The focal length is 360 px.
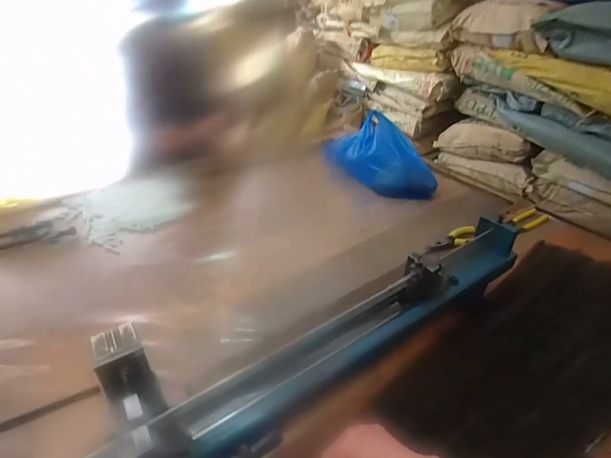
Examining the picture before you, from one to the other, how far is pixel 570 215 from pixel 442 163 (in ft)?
1.963

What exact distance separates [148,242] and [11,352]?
361 millimetres

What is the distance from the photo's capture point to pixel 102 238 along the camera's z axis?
89.3 centimetres

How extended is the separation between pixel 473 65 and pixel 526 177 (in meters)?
0.528

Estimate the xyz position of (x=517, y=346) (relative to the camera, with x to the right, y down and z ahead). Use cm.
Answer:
(38.8, 21.4, 66.6)

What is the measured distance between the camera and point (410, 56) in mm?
1777

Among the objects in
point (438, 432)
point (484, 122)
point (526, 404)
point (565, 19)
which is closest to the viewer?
point (526, 404)

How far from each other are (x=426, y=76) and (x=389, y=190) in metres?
1.004

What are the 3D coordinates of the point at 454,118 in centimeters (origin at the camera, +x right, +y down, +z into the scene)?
(75.8, -56.3, 184.8)

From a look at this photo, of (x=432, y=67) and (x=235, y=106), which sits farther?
(x=432, y=67)

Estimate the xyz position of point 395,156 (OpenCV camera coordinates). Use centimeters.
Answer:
(25.8, -20.9, 104.3)

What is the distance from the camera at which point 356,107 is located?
6.923 feet

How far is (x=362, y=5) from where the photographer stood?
182.9 centimetres

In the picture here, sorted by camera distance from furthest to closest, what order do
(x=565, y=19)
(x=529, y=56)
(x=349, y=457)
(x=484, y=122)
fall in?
(x=484, y=122) > (x=529, y=56) > (x=565, y=19) > (x=349, y=457)

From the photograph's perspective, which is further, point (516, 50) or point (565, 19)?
point (516, 50)

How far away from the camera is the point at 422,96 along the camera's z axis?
1780 mm

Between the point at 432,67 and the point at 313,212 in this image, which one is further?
the point at 432,67

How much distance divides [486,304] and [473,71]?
121.9 cm

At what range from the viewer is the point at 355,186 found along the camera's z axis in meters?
1.122

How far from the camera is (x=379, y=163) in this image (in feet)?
3.441

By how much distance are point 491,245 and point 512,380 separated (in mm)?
261

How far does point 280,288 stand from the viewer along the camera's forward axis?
0.900m

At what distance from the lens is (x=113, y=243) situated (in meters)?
0.886
